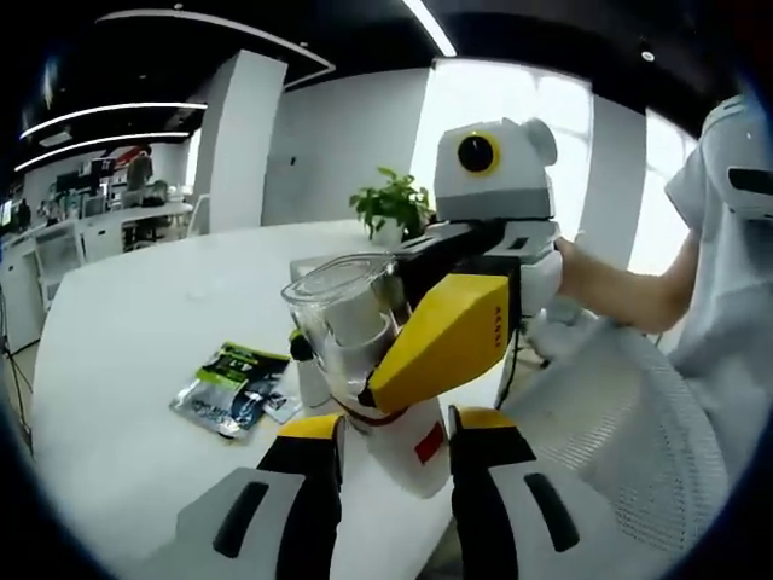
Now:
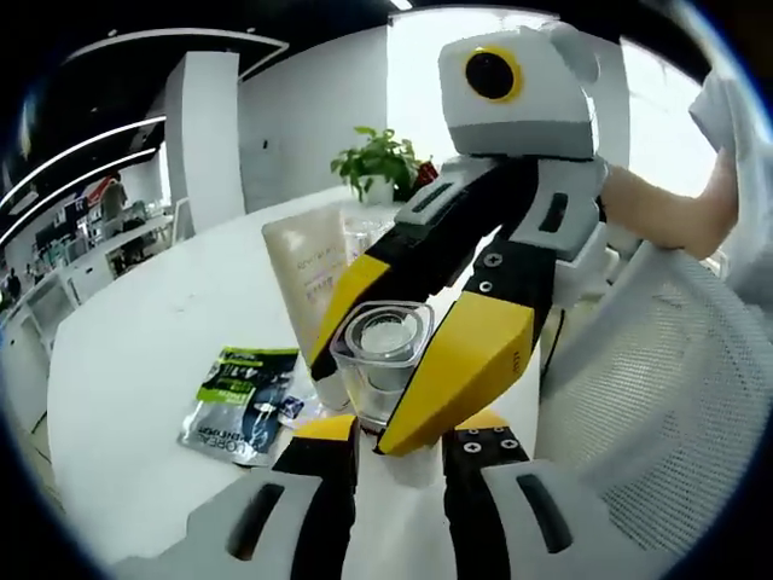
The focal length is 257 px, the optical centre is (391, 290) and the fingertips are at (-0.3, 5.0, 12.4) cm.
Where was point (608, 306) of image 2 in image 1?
[556, 368]
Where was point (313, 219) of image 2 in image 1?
[324, 246]
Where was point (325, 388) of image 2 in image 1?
[309, 391]
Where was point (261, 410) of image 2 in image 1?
[250, 397]
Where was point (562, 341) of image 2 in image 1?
[511, 394]
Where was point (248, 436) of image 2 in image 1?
[235, 415]
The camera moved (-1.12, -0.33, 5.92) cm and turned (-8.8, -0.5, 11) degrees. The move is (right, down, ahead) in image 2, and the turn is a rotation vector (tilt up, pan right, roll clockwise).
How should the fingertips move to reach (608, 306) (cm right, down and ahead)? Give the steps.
Match in image 1: (556, 368)
Lens distortion: too large to triangulate
Depth by eye ≈ 19.4 cm
Right of the camera ≈ 22.3 cm
Down from the camera ≈ 1.7 cm
Offset = (right, down, depth) - fingertips = (22.3, 1.7, 19.4) - (-0.3, 5.0, 12.4) = (22.6, -3.3, 7.0) cm
Between the fingers? no
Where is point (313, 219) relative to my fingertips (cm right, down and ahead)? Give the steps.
Match in image 1: (324, 246)
Lens distortion: too large to triangulate
Depth by eye ≈ 13.4 cm
Right of the camera ≈ -4.3 cm
Down from the camera ≈ -3.9 cm
Offset = (right, down, depth) - fingertips = (-4.3, -3.9, 13.4) - (-0.3, 5.0, 12.4) = (-4.0, -8.9, 1.0) cm
Between the fingers? no
